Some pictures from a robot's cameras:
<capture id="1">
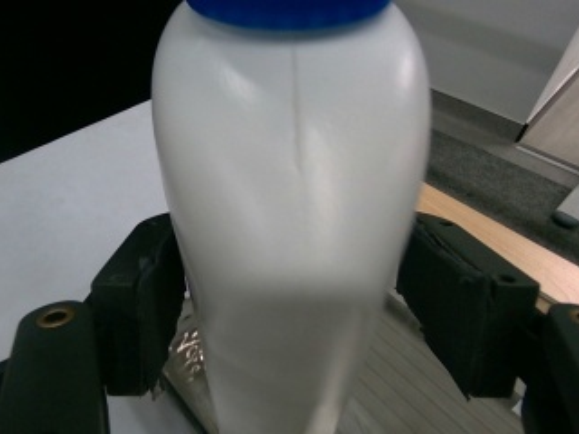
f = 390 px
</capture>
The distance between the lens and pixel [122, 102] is 1.42 m.
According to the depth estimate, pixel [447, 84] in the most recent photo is 1.55 m from the camera.
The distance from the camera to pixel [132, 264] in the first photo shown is 0.07 m.
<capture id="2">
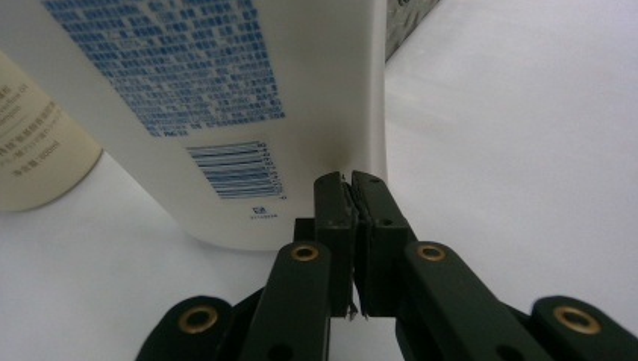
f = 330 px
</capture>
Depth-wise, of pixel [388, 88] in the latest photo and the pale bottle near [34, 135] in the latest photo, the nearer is the pale bottle near [34, 135] in the latest photo.
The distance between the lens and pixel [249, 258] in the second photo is 0.15 m.
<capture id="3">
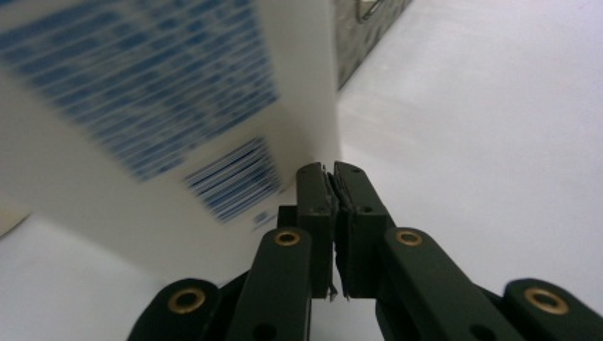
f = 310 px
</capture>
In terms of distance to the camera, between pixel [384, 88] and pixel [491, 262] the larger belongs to pixel [384, 88].
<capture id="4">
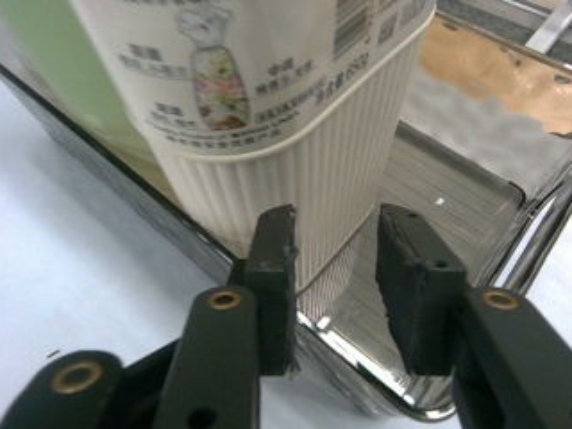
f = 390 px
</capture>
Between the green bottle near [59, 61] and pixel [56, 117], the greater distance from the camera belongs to pixel [56, 117].
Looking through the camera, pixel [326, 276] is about 0.20 m away.
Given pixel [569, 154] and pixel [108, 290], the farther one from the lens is pixel [108, 290].
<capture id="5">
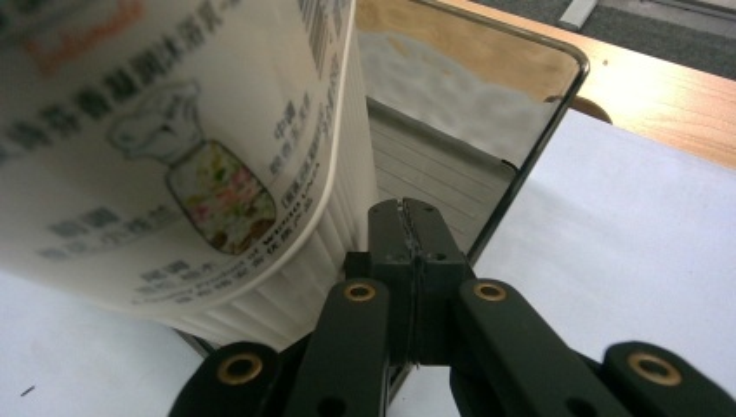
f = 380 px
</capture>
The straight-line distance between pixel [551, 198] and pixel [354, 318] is 0.16 m.
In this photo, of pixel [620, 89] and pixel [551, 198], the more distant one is pixel [620, 89].
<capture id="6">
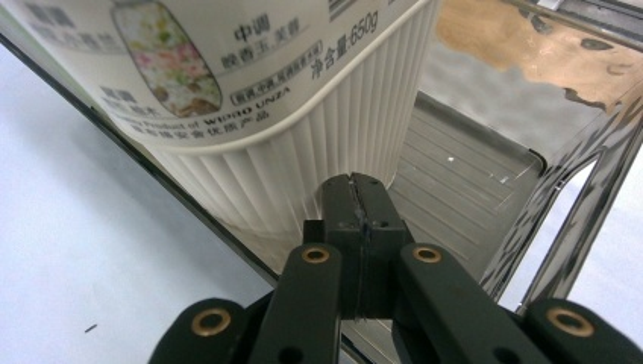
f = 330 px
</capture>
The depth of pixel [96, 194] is 0.19 m.
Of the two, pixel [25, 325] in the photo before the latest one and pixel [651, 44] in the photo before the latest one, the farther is pixel [651, 44] in the photo before the latest one.
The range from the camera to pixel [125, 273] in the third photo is 0.15 m.
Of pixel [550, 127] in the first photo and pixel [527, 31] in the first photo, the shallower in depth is pixel [527, 31] in the first photo.
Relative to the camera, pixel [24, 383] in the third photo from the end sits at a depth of 0.18 m.
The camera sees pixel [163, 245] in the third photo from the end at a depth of 0.21 m.
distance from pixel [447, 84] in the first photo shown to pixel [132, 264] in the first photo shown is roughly 1.69 m
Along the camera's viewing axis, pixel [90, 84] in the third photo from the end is 0.13 m out.
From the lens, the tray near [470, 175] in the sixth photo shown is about 0.19 m away.
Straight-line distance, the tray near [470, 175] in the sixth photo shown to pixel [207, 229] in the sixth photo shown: 0.15 m.
